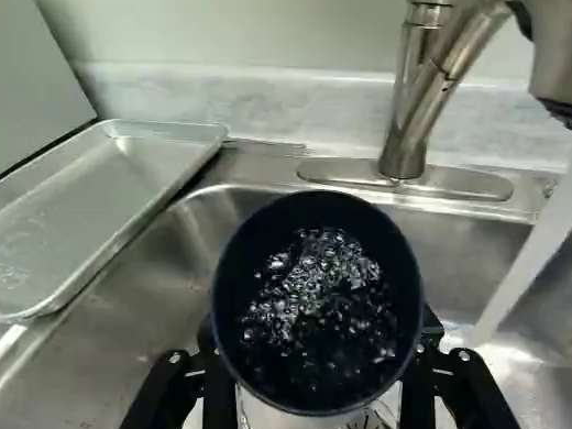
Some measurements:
Estimate the camera's range to the point at (326,230). Answer in cm. Roughly is fine. ~13 centimeters
Estimate the camera's range to the point at (388,57). Answer in cm. Roughly is fine. ~34 centimeters
Estimate the camera's range to the point at (202,248). Answer in cm. Roughly is fine. ~37 centimeters
Estimate the camera's range to the point at (329,121). Answer in cm. Roughly is fine. ~39 centimeters
Estimate the camera's range to the point at (498,119). Answer in cm. Roughly is fine. ~31 centimeters
